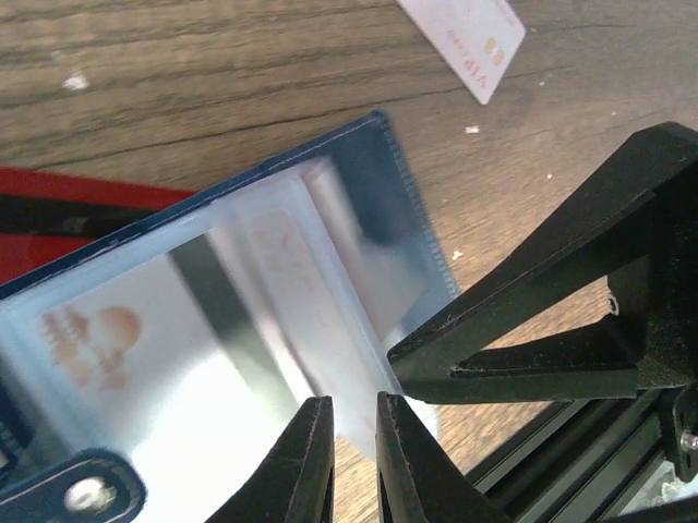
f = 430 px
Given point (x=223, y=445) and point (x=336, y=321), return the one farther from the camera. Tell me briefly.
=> Point (x=336, y=321) is the more distant one.
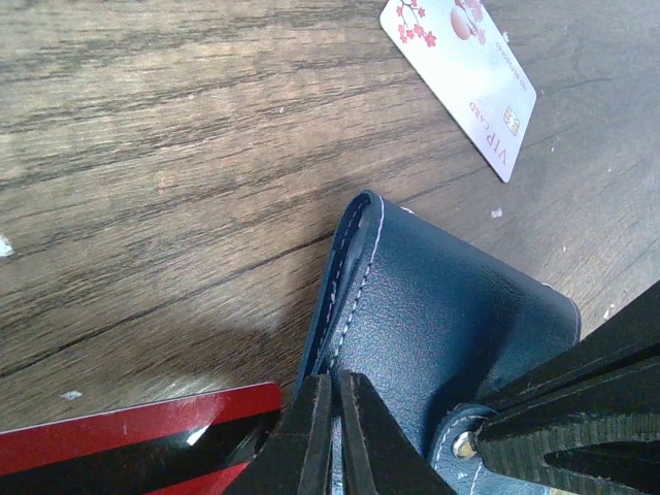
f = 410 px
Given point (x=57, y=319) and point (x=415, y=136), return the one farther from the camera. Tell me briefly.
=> Point (x=415, y=136) is the more distant one.
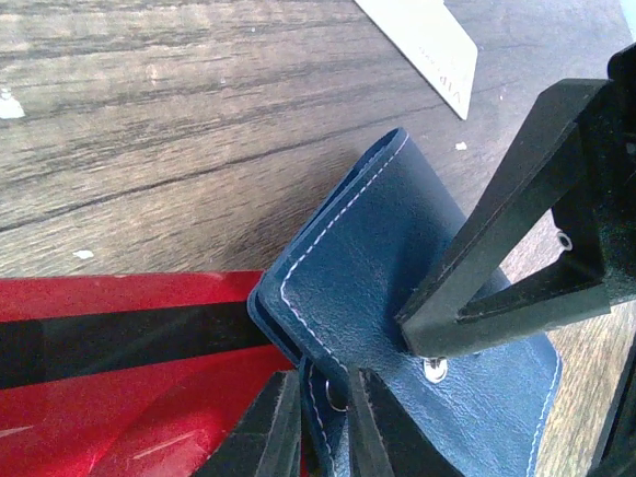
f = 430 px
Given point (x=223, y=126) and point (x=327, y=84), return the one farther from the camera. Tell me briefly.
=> Point (x=327, y=84) is the more distant one.
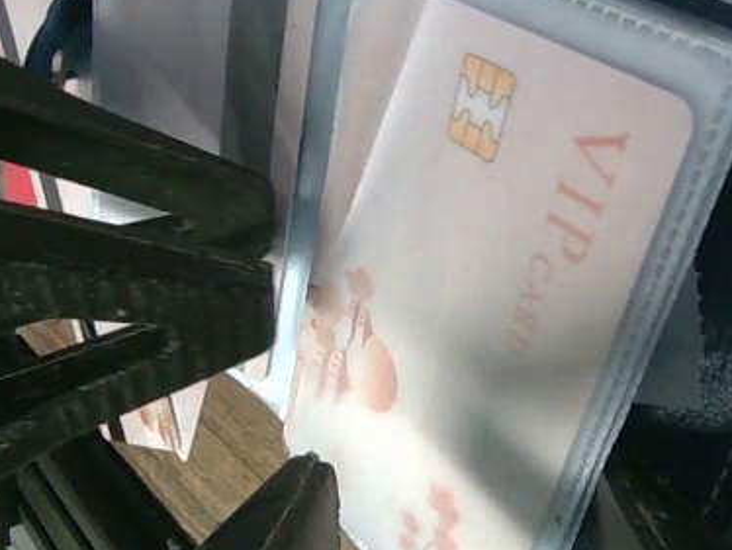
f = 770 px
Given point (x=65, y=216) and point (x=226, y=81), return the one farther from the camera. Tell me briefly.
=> Point (x=226, y=81) is the more distant one.
